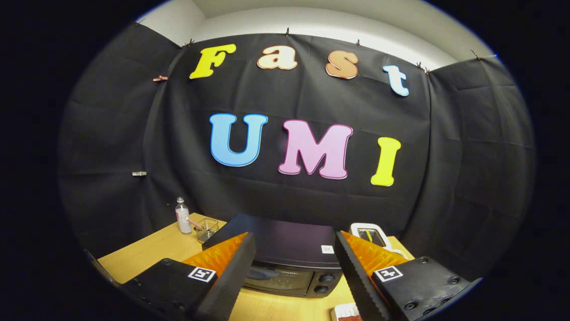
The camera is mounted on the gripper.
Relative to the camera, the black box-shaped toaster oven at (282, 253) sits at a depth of 317 mm.
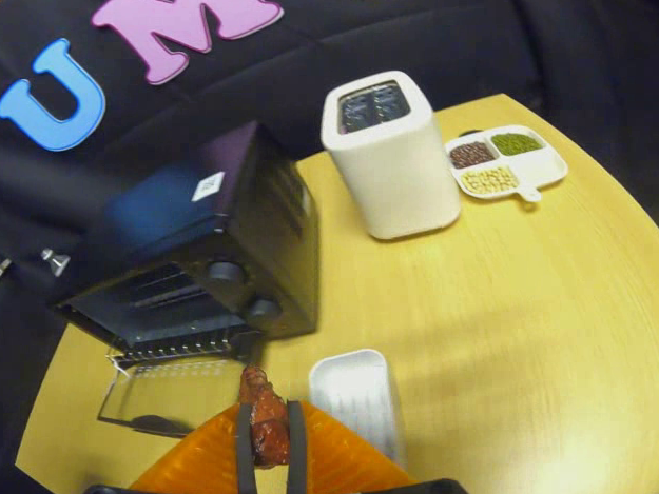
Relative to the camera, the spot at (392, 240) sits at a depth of 425 mm.
